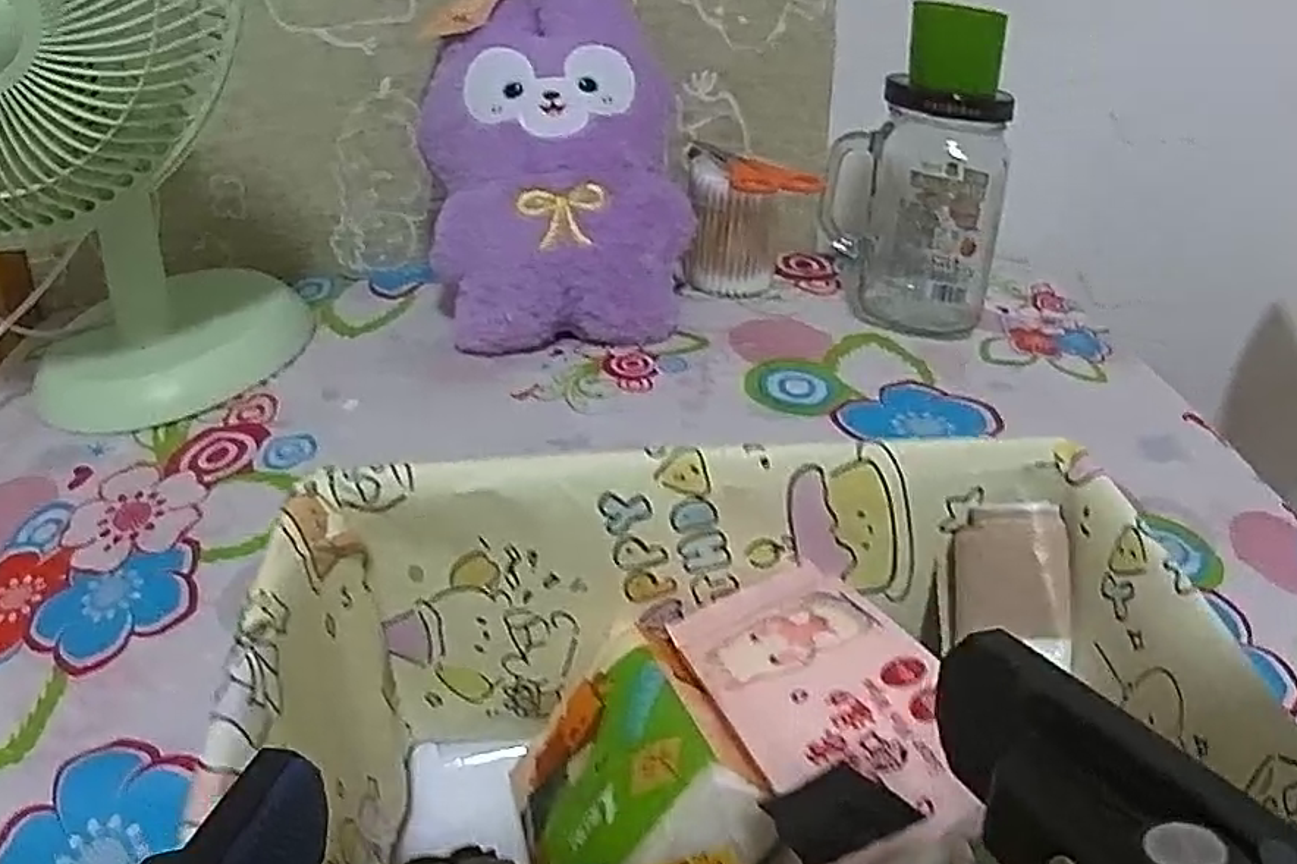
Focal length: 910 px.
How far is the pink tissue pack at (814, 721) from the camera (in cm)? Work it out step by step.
Physical size ≈ 4.2 cm
Edge pixels: (738, 768), (931, 652)
Apparent size = √((931 − 738)² + (768 − 652)²) = 225 px
Depth = focal length × physical size / apparent size = 910 × 4.2 / 225 = 17.0 cm
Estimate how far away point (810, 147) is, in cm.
55.6
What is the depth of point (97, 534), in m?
0.32
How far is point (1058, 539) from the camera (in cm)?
20.6
